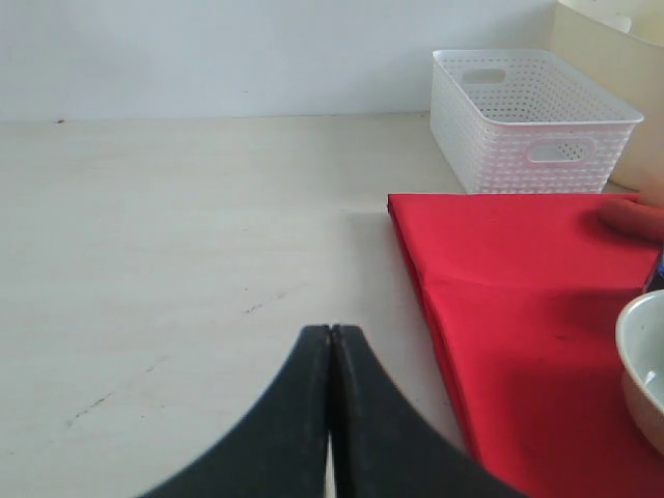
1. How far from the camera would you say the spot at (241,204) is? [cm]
49.8
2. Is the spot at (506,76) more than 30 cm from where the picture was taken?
Yes
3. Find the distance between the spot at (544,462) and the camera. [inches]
10.7
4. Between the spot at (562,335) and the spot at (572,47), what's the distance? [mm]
416
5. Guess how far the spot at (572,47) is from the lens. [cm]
61.7
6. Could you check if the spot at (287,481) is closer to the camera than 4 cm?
No
